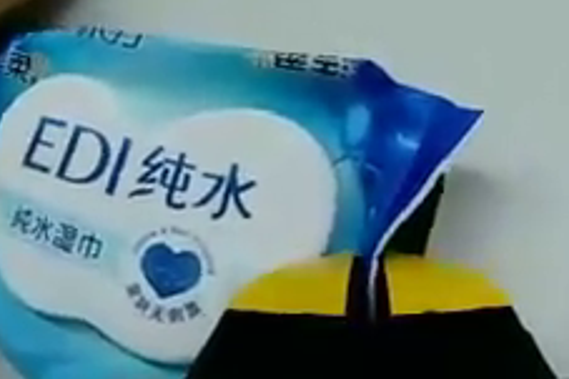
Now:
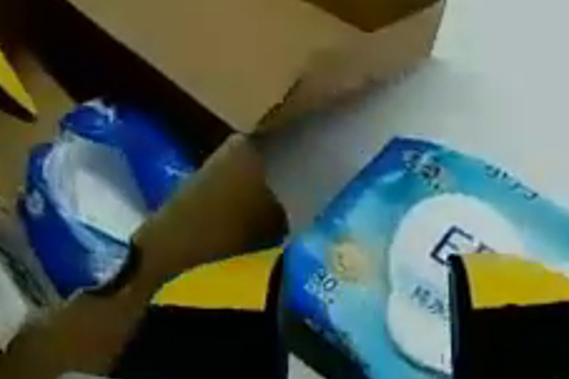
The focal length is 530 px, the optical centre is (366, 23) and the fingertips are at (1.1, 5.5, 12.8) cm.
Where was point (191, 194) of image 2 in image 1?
out of view
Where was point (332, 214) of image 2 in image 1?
out of view
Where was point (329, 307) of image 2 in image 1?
out of view
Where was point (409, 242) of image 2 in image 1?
[2, 157]
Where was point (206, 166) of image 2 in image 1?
out of view
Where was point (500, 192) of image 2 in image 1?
[99, 54]
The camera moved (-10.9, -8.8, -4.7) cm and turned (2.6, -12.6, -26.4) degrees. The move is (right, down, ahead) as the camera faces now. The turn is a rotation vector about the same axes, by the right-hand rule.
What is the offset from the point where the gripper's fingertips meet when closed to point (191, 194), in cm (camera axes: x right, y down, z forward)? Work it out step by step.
Match in image 1: out of view, so can't triangulate
Depth by eye ≈ 18.4 cm
Right of the camera ≈ -6.6 cm
Down from the camera ≈ 6.4 cm
Offset = (right, down, depth) − fingertips = (-6.6, 6.4, 18.4) − (1.1, 5.5, 12.8) = (-7.7, 0.9, 5.6) cm
Is that point where the fingertips would close? no
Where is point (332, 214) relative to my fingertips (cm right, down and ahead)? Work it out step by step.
Match in image 1: out of view, so can't triangulate
Depth by eye ≈ 21.8 cm
Right of the camera ≈ -1.5 cm
Down from the camera ≈ 8.3 cm
Offset = (right, down, depth) − fingertips = (-1.5, 8.3, 21.8) − (1.1, 5.5, 12.8) = (-2.6, 2.8, 9.0) cm
Is that point where the fingertips would close? no
